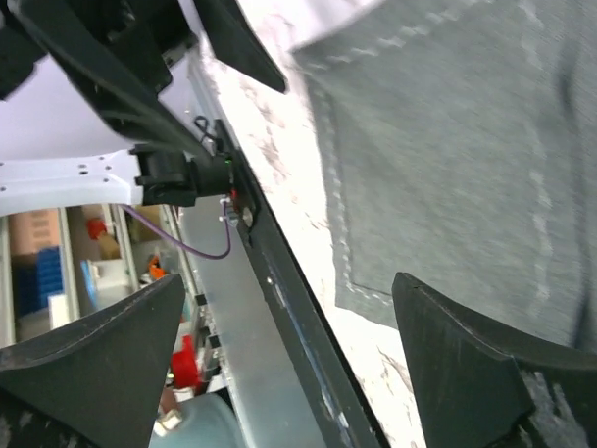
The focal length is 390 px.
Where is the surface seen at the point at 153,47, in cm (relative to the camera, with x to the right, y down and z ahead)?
(-9.9, -12.0, 26.3)

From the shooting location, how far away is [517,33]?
0.631 ft

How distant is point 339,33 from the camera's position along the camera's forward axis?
291 mm

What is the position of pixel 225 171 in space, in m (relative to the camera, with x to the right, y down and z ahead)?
(-0.111, -0.081, 0.591)

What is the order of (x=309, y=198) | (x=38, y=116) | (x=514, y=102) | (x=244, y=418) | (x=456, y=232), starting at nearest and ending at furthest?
(x=514, y=102), (x=456, y=232), (x=309, y=198), (x=38, y=116), (x=244, y=418)

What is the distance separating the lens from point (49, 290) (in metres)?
2.218

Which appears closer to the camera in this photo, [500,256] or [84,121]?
[500,256]

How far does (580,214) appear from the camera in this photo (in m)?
0.179

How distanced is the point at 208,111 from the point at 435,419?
0.683m

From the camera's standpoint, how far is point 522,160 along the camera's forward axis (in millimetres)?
199

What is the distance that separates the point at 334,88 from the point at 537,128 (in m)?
0.168

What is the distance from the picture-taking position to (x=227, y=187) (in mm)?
602

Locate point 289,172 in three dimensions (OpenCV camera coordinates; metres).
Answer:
(-0.010, -0.060, 0.449)

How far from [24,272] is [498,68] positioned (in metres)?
2.707

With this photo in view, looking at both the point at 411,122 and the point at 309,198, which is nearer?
the point at 411,122

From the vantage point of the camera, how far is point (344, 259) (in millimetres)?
358

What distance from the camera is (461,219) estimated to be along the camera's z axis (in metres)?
0.238

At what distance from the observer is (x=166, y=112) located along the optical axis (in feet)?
0.753

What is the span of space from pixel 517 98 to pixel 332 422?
396 mm

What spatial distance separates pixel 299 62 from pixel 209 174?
285 millimetres

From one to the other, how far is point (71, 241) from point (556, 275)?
8.842ft

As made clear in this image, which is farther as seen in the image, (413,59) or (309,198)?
(309,198)

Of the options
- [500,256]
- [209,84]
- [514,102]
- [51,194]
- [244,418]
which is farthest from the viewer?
[244,418]
